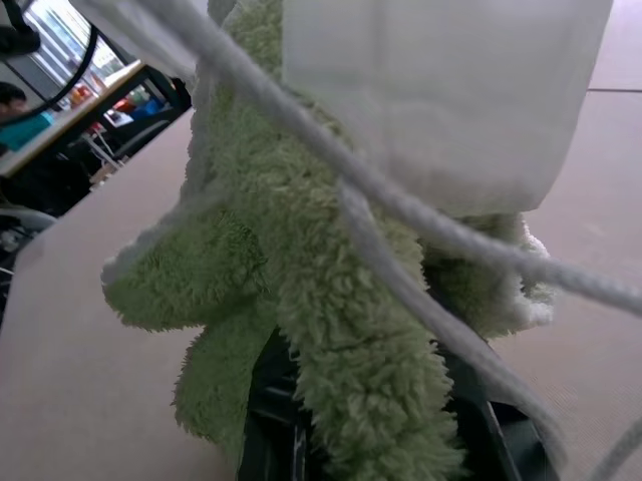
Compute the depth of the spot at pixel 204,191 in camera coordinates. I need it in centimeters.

Looks like 8.5 cm.

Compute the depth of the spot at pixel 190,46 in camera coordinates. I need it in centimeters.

Looks like 6.6 cm.

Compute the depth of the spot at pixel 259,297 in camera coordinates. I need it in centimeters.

Looks like 9.3 cm.

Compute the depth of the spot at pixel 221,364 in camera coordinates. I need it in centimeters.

Looks like 9.9 cm.

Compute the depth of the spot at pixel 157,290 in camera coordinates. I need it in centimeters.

Looks like 9.8 cm.

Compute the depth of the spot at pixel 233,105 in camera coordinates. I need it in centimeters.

Looks like 7.1 cm.

